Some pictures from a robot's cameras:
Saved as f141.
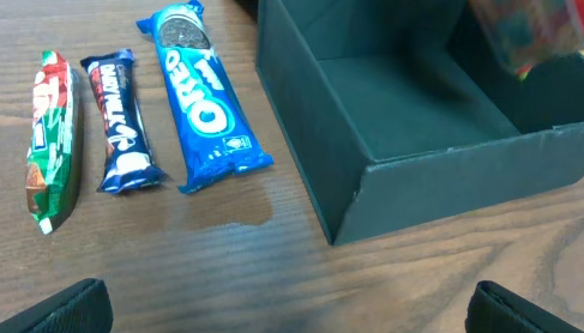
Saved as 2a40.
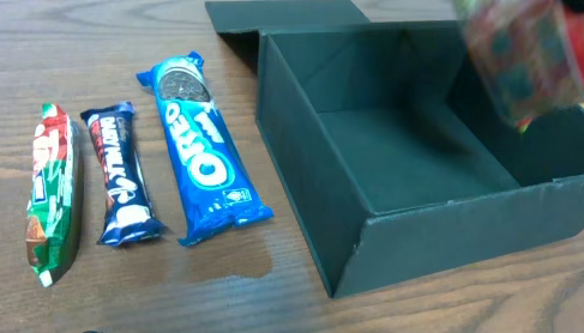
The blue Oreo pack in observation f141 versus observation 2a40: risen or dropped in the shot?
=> risen
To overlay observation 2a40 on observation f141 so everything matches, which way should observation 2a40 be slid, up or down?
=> up
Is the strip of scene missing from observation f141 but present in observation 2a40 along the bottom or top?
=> top
